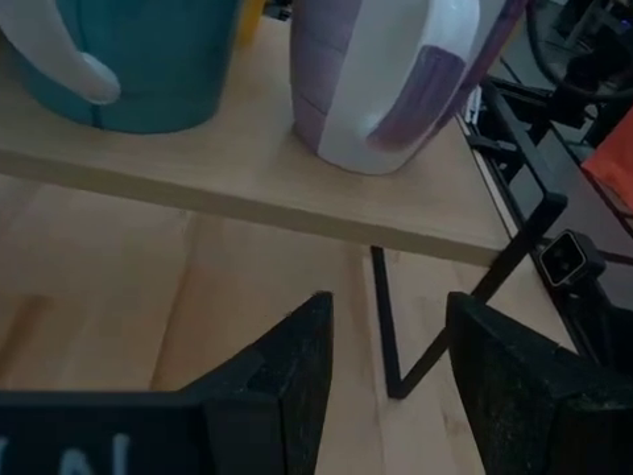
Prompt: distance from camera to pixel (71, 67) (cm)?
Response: 12.6 cm

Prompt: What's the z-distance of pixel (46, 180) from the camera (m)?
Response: 0.156 m

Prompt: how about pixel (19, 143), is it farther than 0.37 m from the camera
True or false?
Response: false

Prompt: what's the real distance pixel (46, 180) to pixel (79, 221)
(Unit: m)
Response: 0.183 m

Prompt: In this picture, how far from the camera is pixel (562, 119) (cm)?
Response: 75.8 cm

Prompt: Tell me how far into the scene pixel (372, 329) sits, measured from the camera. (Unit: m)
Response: 0.321 m

